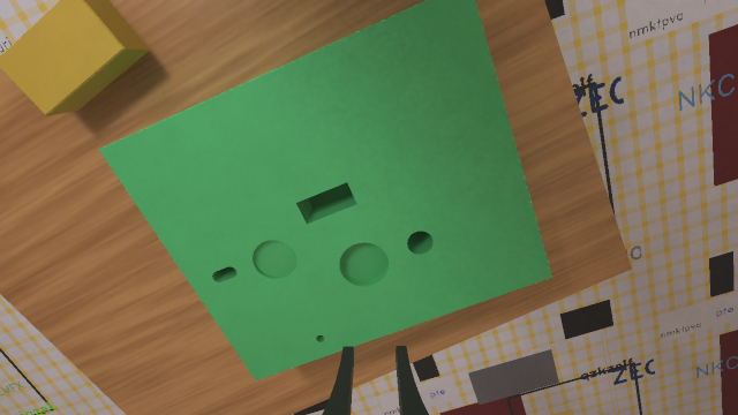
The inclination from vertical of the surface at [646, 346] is 90 deg.
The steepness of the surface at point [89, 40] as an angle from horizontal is 0 deg.
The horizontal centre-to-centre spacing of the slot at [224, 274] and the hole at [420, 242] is 12 centimetres.
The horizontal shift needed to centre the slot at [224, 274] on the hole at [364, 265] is 8 centimetres.
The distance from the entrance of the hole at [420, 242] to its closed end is 3 centimetres.
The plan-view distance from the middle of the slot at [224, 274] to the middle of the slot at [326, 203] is 8 centimetres.
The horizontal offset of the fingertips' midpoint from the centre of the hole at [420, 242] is 3 centimetres.
